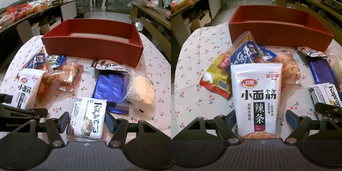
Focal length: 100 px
**Question:** farther from camera: the point at x=336, y=81 or the white snack bag at x=256, y=97?
**Answer:** point at x=336, y=81

**Question:** The white snack bag at x=256, y=97 from the point at x=206, y=86, distance? (Unit: inches) Number only.
**Answer:** 4.5

**Question:** Would you say the point at x=208, y=59 sits under 4 inches away from the camera? (Y/N)
**Answer:** N

